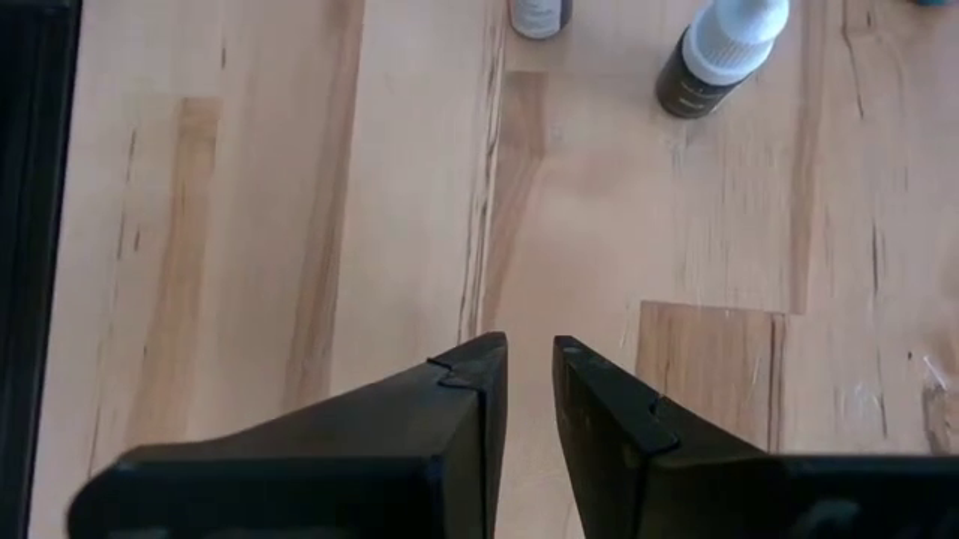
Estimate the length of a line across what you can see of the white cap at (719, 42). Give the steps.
True span ≈ 1.8 cm
Edge pixels: (684, 42), (772, 42)
Apparent span = 772 − 684 = 88 px
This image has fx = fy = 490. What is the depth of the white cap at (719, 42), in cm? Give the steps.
Depth = focal length × true span ÷ apparent span = 490 × 1.8 ÷ 88 = 10.0 cm
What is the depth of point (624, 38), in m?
0.13
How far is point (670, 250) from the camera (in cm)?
13.1
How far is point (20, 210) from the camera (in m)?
0.15
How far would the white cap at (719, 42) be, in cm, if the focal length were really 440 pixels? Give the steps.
Depth = focal length × true span ÷ apparent span = 440 × 1.8 ÷ 88 = 9.0 cm
